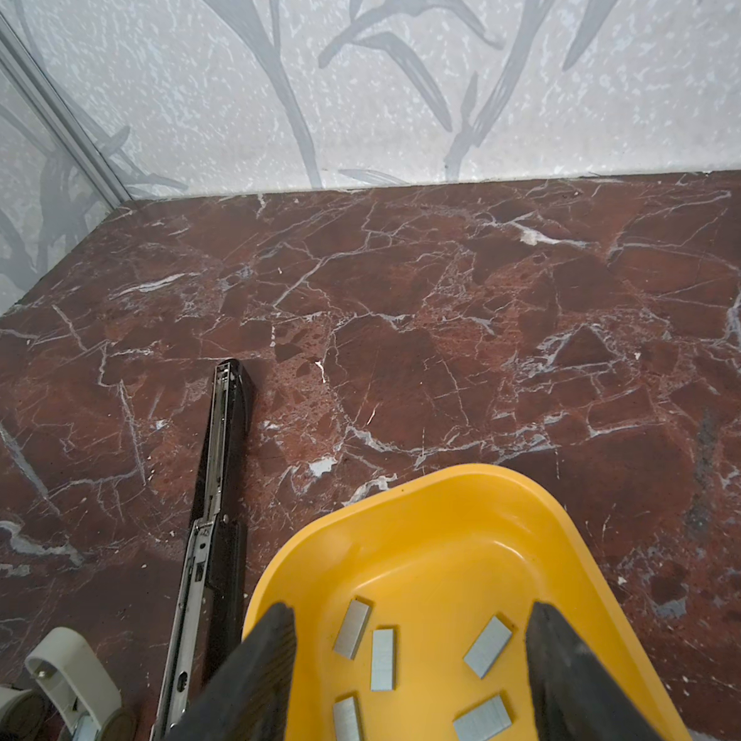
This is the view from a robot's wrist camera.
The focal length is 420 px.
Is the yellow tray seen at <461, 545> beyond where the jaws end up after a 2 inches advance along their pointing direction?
yes
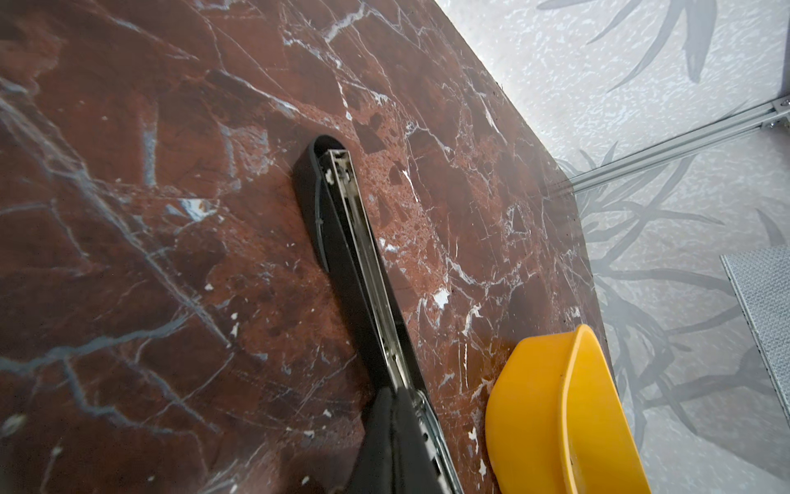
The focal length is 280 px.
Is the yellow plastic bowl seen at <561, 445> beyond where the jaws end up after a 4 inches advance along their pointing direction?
no
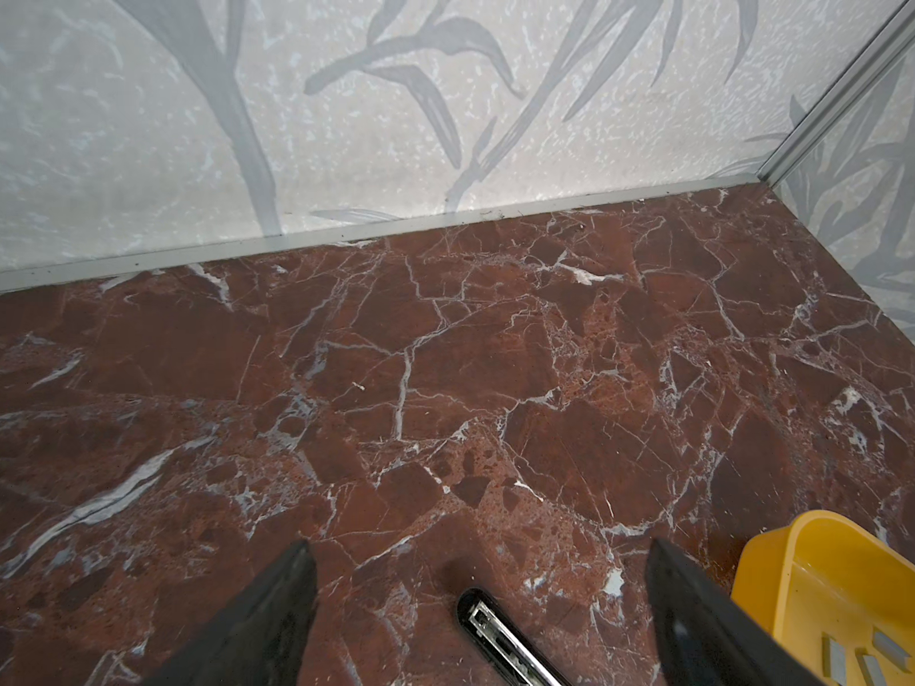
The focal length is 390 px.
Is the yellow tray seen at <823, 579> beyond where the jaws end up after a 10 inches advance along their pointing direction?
no
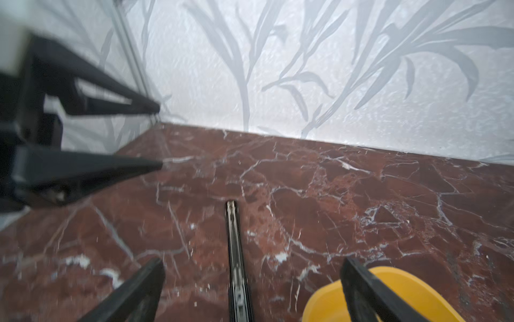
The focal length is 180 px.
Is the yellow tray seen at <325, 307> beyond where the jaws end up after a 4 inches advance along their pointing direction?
no
